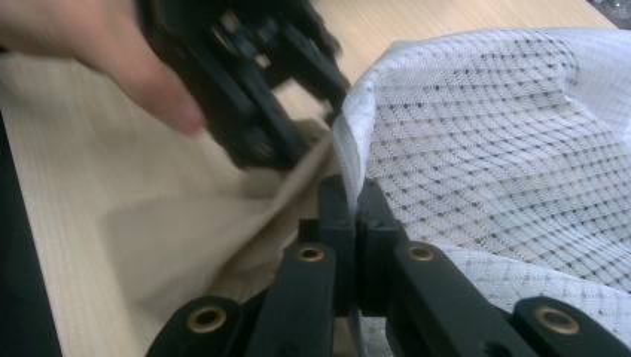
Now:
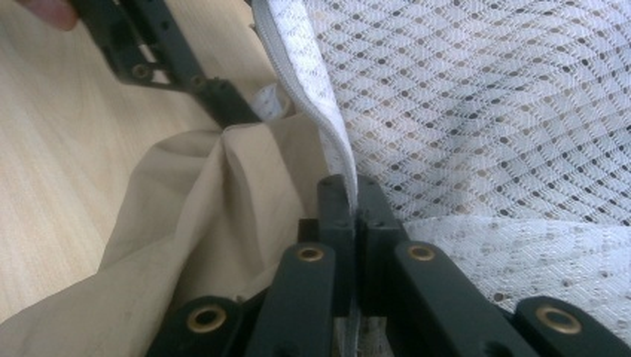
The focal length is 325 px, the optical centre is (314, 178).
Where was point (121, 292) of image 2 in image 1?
hidden
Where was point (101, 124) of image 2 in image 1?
[162, 191]
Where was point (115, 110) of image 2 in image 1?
[173, 180]
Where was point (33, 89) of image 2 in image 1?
[110, 161]
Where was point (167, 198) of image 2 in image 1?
[212, 256]
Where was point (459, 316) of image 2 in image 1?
on the gripper
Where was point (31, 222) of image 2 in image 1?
[103, 272]
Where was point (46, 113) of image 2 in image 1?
[119, 181]
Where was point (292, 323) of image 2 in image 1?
on the gripper
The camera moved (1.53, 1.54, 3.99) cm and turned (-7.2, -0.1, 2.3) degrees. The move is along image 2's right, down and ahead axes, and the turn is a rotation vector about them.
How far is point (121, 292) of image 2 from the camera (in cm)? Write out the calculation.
Same point in image 1: hidden, so can't triangulate
Estimated depth ≈ 14.5 cm
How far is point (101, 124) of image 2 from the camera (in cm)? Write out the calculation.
Same point in image 1: (162, 191)
Lens distortion: small
With the camera's turn undone = (162, 191) rotated by (7.2, 0.1, -2.3) degrees = (162, 156)
Shift in x = 162 − 101 = 61 px
Pixels from centre = 162 − 314 = -152 px
Depth = (focal length × move right − pixels from centre × move ahead) / shift = (325 × 1.53 − (-152) × 3.99) / 61 = (497.25 − (-606.48)) / 61 = 1103.73 / 61 = 18.1 cm
